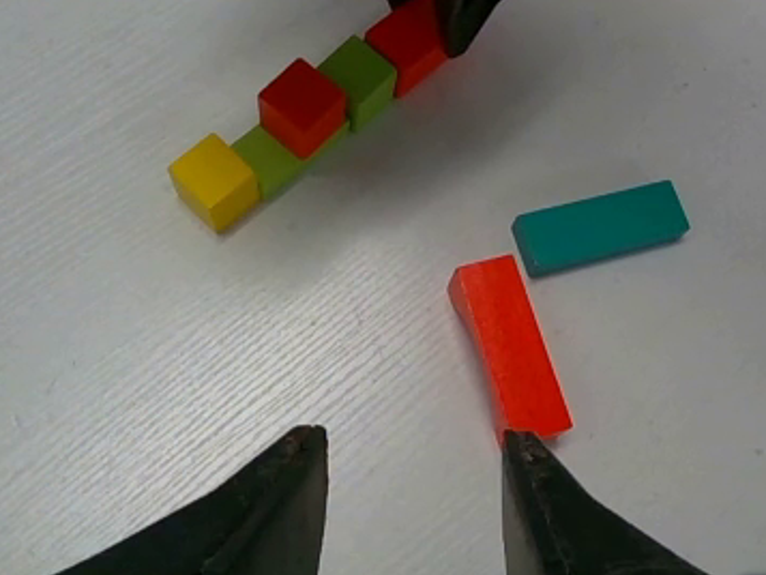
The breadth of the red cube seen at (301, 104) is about 3 cm.
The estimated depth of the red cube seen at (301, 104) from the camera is 33 cm.
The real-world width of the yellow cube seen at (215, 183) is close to 3 cm.
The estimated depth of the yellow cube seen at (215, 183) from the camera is 33 cm.
